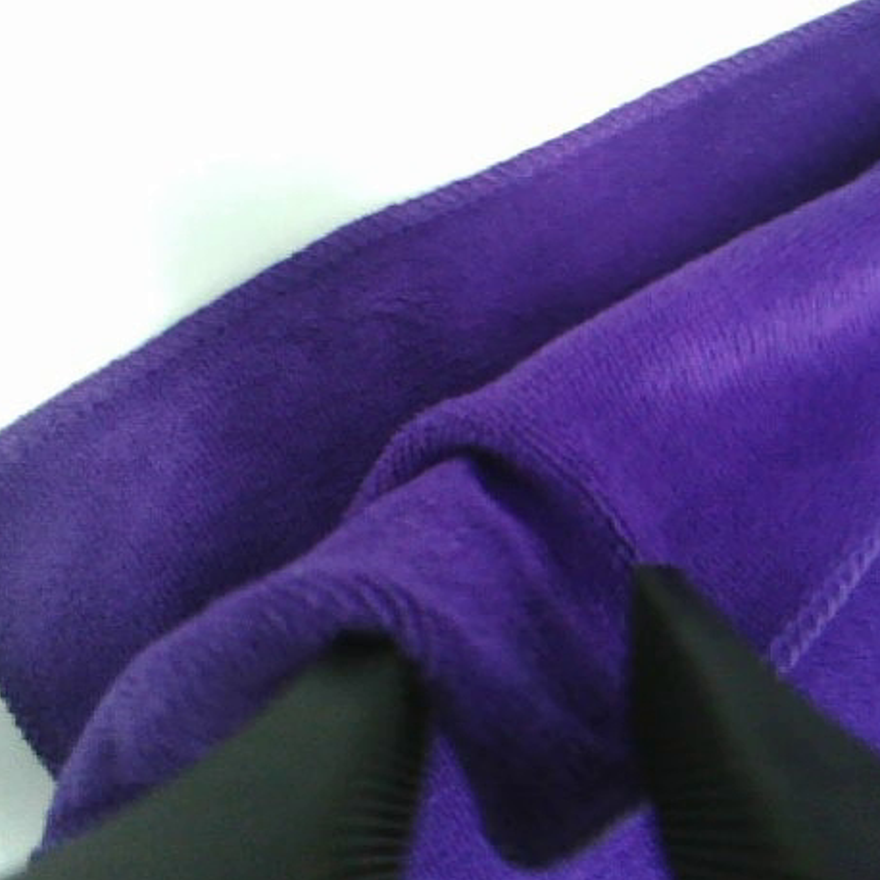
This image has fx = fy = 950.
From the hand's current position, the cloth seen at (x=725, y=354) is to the right.
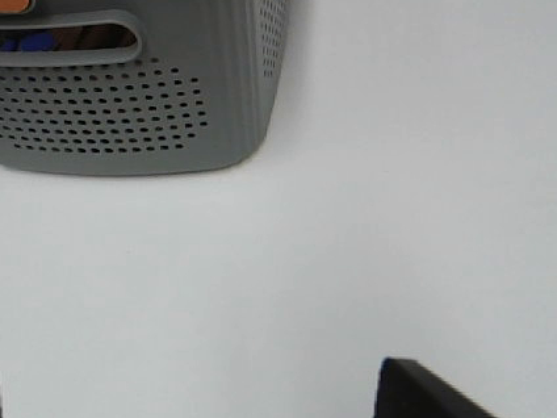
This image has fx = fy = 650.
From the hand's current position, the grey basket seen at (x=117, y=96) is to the left.
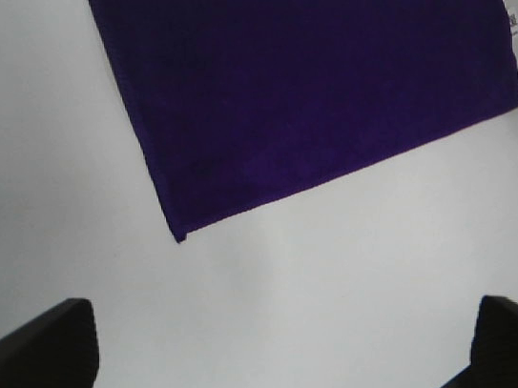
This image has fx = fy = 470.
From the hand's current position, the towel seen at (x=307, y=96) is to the right.
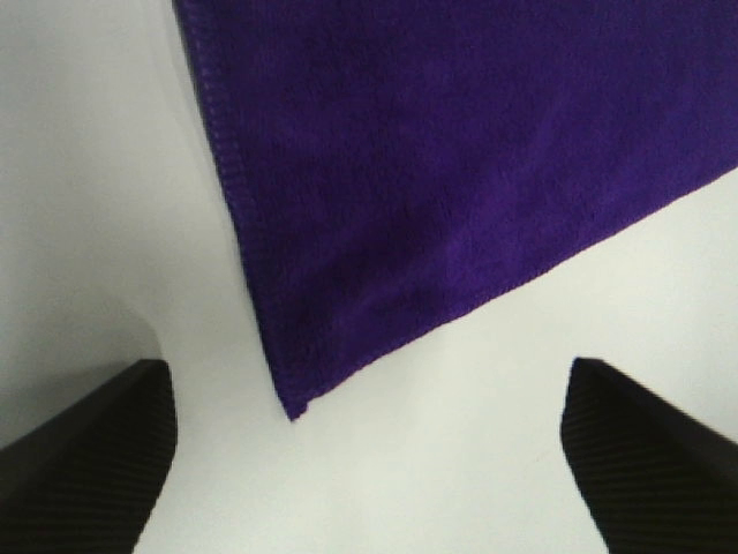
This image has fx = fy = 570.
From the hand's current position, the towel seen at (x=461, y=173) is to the right.
